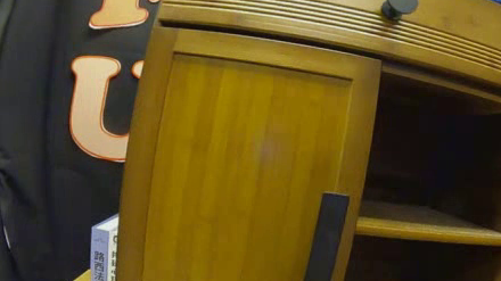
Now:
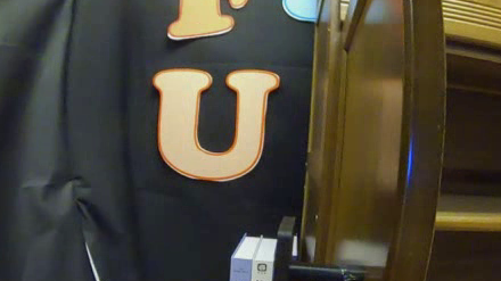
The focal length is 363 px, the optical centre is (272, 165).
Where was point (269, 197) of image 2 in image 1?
hidden
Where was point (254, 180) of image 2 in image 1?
hidden
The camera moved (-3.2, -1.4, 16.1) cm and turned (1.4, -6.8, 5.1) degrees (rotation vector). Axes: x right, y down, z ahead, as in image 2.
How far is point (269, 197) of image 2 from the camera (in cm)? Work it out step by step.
Match in image 1: hidden, so can't triangulate
Depth by eye ≈ 46.3 cm
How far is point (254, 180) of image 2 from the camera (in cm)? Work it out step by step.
Match in image 1: hidden, so can't triangulate
Depth by eye ≈ 46.2 cm
